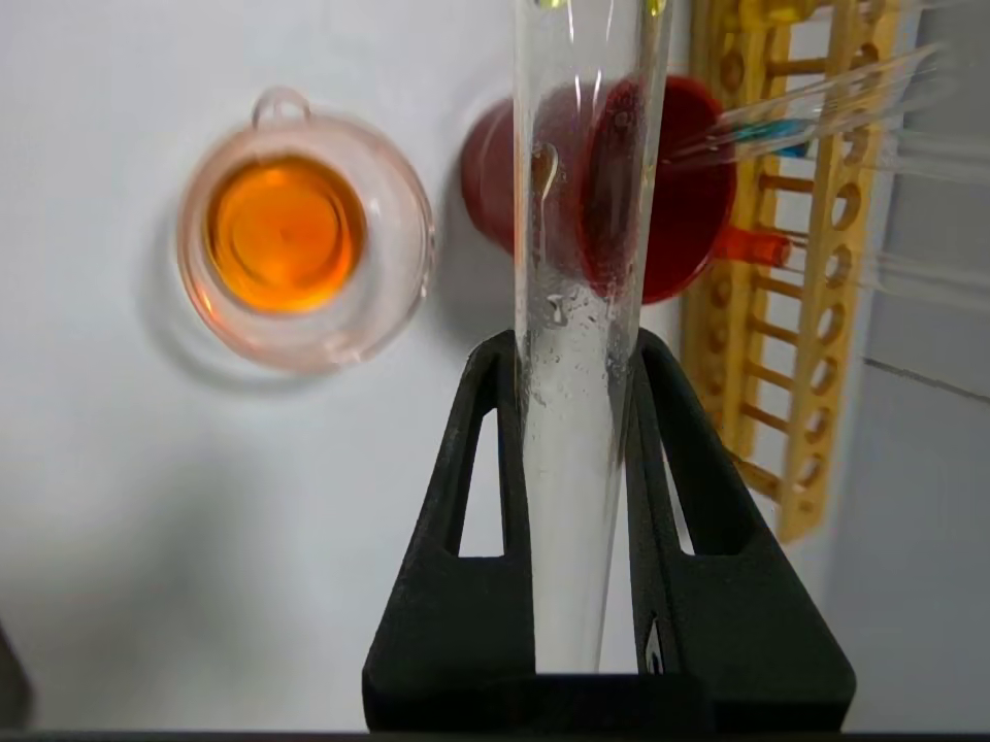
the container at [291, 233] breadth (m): 0.103
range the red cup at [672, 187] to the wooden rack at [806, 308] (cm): 10.4
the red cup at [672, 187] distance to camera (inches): 11.0
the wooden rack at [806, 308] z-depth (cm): 32.9
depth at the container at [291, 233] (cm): 26.1
